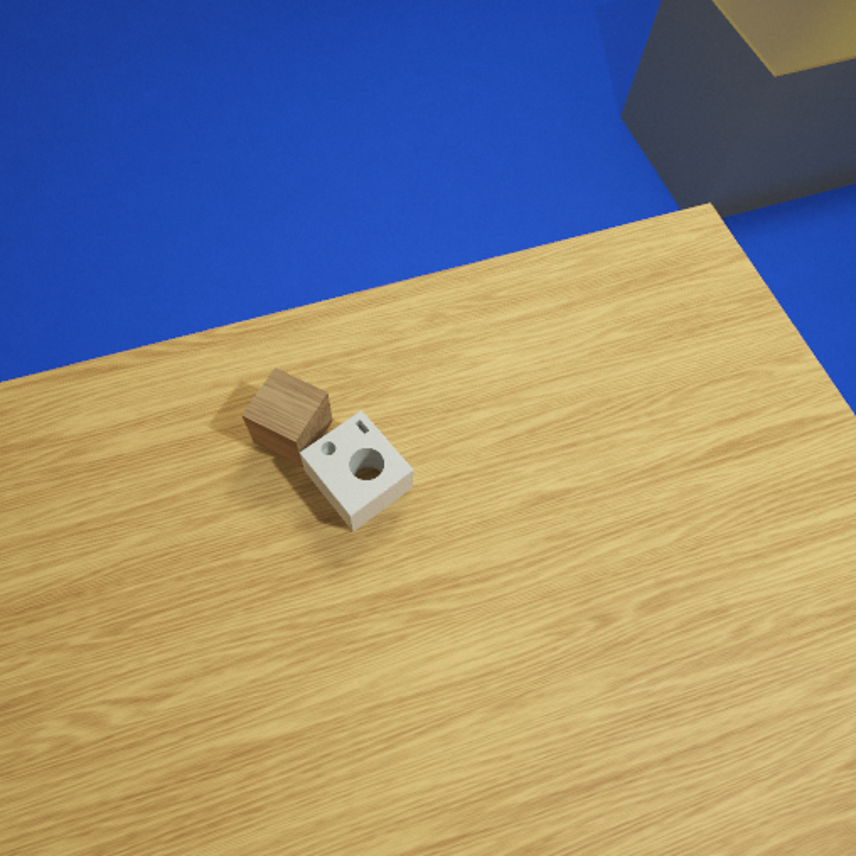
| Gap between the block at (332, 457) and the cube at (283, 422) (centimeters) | 0.4 |
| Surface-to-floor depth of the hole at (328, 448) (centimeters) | 0.9 |
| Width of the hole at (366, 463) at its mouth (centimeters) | 2.6 |
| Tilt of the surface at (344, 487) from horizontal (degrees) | 1 |
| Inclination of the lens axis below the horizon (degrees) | 63 |
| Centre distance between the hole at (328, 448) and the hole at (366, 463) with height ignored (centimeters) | 3.1 |
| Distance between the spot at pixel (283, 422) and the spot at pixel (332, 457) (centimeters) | 4.4 |
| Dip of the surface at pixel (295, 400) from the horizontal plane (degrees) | 0 |
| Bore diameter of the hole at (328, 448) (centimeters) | 1.1 |
